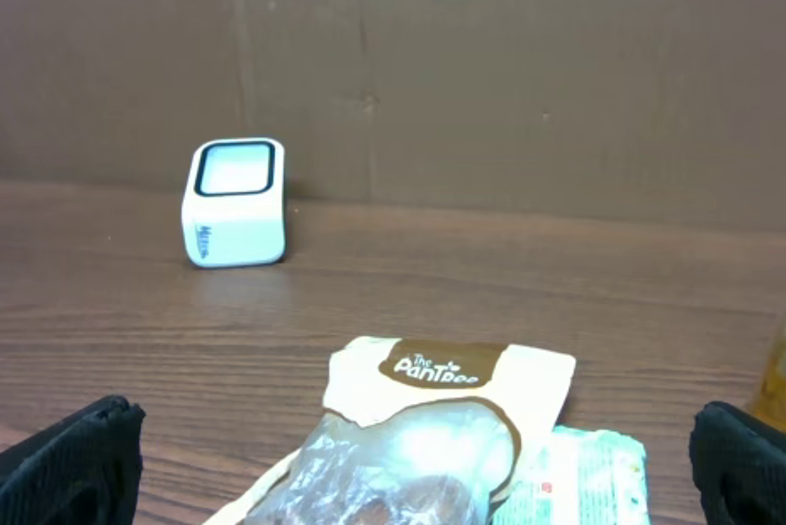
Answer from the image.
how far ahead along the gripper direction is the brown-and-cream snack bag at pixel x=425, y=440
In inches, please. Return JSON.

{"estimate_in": 5.2}

